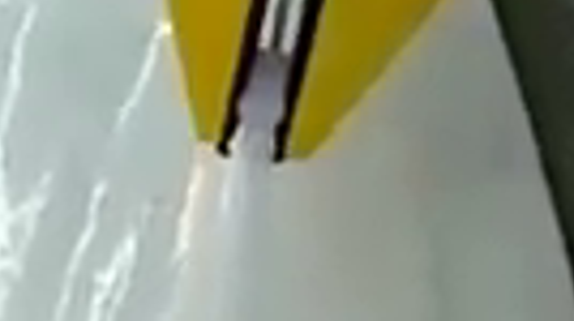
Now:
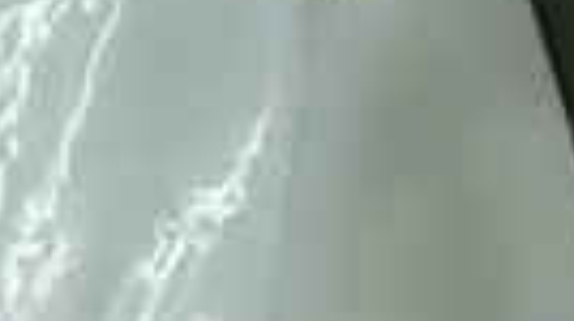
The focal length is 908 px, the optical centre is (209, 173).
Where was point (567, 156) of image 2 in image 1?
[538, 161]
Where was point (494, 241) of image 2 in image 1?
[463, 252]
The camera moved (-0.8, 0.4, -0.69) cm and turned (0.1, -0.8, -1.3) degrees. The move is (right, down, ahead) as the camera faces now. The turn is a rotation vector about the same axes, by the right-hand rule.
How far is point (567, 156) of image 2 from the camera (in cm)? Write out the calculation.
Same point in image 1: (538, 161)
Lens distortion: too large to triangulate
Depth by eye ≈ 24.0 cm
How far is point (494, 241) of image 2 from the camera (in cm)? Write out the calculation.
Same point in image 1: (463, 252)
Lens distortion: too large to triangulate
Depth by eye ≈ 23.1 cm
